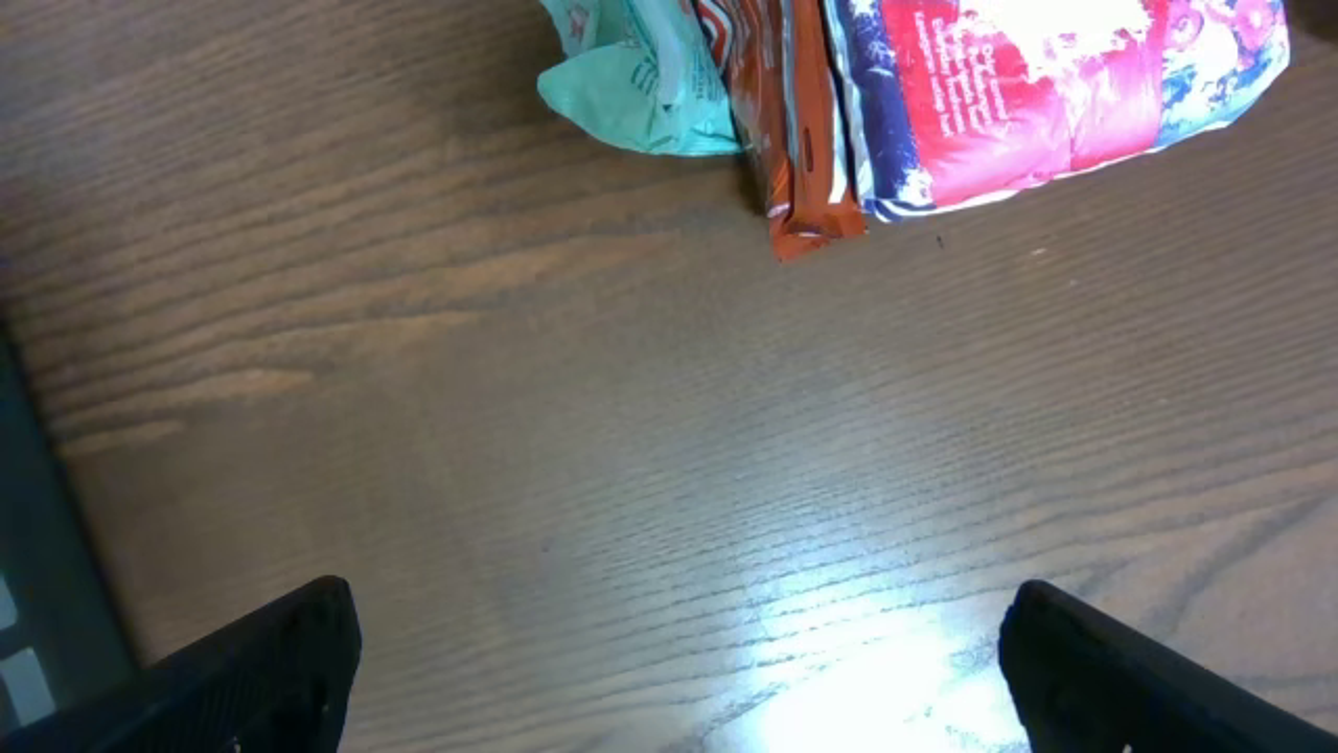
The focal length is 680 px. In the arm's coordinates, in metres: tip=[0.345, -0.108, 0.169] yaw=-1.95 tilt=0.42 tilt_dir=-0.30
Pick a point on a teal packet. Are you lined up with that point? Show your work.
Teal packet: at (634, 86)
Going straight down, the gripper lands at: (685, 445)
Gap right in the image ≈ -0.019 m
Gap up in the image ≈ 0.125 m
Image right, in the arm's axes = (cos(yaw), sin(yaw)) = (cos(-1.95), sin(-1.95)) = (-0.370, -0.929)
Image up, in the arm's axes = (-sin(yaw), cos(yaw)) = (0.929, -0.370)
Move = gap right * image right + gap up * image up = -0.019 * (-0.370, -0.929) + 0.125 * (0.929, -0.370) = (0.123, -0.029) m
New position = tip + move = (0.345, -0.108) + (0.123, -0.029) = (0.468, -0.137) m
Distance to move = sqrt(0.123^2 + (-0.029)^2) = 0.126 m
Lined up (within 0.02 m)? 0.126 >= 0.02, so no
